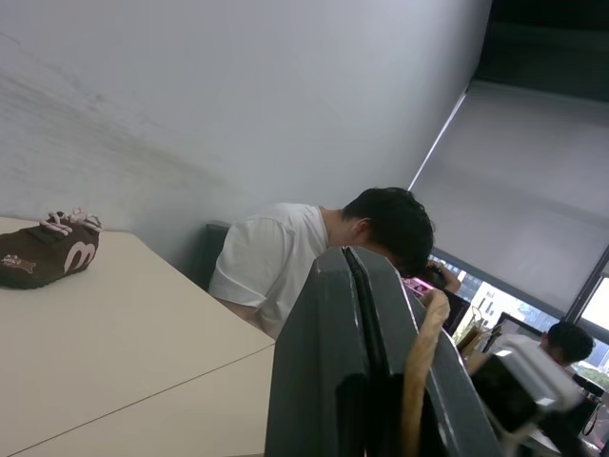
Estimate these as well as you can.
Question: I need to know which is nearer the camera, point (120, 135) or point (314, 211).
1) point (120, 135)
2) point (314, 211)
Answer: 1)

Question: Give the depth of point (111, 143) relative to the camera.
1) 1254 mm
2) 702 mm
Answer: 2)

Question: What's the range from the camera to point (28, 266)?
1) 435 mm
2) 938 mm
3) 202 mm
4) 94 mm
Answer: 1)

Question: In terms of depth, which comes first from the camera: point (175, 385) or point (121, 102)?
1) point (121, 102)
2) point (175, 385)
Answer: 2)

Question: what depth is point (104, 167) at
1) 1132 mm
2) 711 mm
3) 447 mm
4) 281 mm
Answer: 2)

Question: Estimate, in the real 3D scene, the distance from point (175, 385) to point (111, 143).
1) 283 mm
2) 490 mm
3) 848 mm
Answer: 2)

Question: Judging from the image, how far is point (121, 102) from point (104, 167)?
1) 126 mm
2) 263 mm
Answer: 1)

